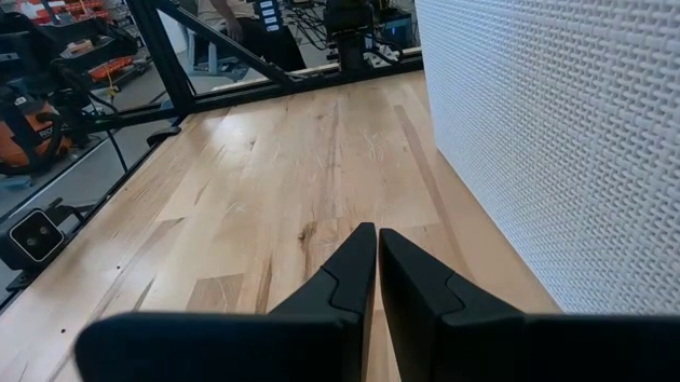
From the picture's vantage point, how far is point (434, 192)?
1.154ft

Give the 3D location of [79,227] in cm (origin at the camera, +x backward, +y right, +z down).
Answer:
(-42.7, -32.0, 4.4)

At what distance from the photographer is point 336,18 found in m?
0.643

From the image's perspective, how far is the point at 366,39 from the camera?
2.247 ft

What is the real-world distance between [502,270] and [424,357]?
0.226 meters

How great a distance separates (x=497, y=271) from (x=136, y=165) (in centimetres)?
54.3

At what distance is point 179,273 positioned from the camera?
321 mm

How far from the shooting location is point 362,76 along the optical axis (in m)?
0.701

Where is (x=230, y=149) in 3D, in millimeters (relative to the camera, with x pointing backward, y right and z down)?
(-539, -169, -64)

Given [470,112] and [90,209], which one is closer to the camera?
[470,112]

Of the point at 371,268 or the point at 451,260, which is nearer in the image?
the point at 371,268

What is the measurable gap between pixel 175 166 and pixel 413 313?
1.734ft

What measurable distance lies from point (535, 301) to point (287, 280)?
0.184m

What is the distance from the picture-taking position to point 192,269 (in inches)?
12.72

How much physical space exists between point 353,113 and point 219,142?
222 millimetres

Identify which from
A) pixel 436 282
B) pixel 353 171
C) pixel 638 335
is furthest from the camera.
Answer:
pixel 353 171

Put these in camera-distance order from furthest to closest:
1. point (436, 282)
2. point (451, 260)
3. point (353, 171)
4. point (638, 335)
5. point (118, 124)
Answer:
point (118, 124) > point (353, 171) > point (451, 260) > point (436, 282) > point (638, 335)

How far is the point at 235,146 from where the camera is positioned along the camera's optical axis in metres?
0.547

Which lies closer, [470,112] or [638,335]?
[638,335]

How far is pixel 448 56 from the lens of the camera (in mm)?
308

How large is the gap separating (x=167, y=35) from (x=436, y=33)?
1.888 feet

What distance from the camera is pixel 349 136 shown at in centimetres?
49.7

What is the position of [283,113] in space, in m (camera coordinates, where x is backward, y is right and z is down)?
(-0.626, -0.101, -0.138)
